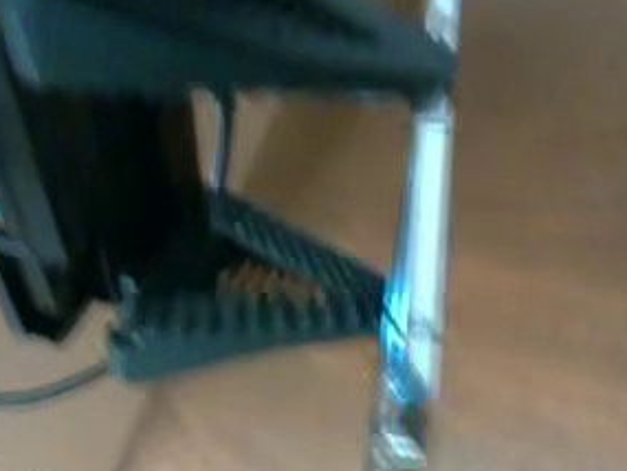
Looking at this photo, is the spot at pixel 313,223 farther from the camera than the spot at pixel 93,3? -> yes
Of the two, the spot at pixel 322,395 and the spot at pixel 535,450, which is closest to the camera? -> the spot at pixel 535,450
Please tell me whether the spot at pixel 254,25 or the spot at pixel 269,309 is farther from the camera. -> the spot at pixel 269,309
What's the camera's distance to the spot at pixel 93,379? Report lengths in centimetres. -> ~84 centimetres
